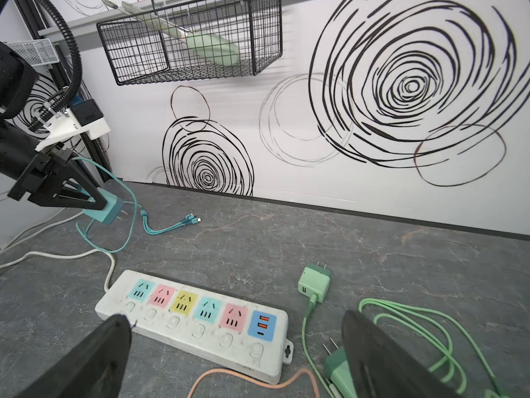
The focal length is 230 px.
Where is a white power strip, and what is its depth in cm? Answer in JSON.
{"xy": [225, 329], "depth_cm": 31.5}
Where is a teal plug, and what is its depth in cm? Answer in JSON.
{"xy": [105, 215], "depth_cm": 36.3}
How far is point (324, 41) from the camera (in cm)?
41.3
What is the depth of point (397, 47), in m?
0.377
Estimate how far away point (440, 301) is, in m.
0.337
